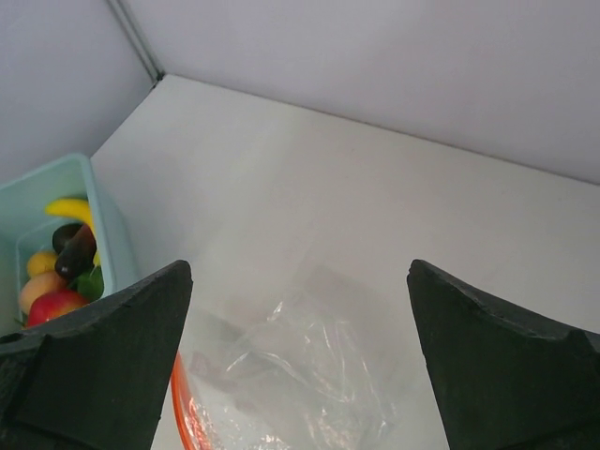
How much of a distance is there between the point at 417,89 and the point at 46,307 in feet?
2.121

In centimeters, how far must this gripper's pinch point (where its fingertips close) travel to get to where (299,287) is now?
43.2

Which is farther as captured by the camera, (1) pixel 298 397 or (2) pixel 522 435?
(1) pixel 298 397

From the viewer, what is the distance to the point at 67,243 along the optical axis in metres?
0.561

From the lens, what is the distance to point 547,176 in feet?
2.023

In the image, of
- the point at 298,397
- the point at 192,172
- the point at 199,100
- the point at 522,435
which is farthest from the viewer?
the point at 199,100

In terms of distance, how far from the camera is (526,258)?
55.2 centimetres

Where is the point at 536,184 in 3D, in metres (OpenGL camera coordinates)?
(0.394, 0.069, -0.612)

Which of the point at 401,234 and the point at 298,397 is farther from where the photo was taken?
the point at 401,234

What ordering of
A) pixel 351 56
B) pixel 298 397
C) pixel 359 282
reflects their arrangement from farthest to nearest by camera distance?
pixel 351 56 > pixel 359 282 > pixel 298 397

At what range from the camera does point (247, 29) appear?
0.673m

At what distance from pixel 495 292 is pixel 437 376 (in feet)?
1.576

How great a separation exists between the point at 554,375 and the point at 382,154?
64.7 cm

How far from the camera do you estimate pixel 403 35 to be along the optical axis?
548 mm

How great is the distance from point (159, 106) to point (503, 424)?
89.5 cm

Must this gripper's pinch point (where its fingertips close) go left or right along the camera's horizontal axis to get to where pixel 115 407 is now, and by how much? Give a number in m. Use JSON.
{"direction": "left", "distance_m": 0.044}

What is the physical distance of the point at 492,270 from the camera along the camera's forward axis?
0.548 metres

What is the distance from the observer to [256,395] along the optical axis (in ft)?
1.654

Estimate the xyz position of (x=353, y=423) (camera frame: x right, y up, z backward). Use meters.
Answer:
(0.066, -0.258, -0.473)

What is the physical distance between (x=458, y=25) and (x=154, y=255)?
1.945ft

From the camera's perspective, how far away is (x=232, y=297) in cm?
58.0

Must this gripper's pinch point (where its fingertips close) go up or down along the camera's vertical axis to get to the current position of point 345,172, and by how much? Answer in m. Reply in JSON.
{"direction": "up", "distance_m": 0.112}

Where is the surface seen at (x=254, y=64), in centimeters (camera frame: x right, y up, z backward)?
(-9.9, 32.7, -74.2)

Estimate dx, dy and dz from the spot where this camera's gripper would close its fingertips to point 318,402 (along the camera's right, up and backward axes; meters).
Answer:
(0.022, -0.222, -0.340)

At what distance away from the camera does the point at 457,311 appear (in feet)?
0.338

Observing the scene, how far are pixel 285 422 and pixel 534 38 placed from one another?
1.968 feet
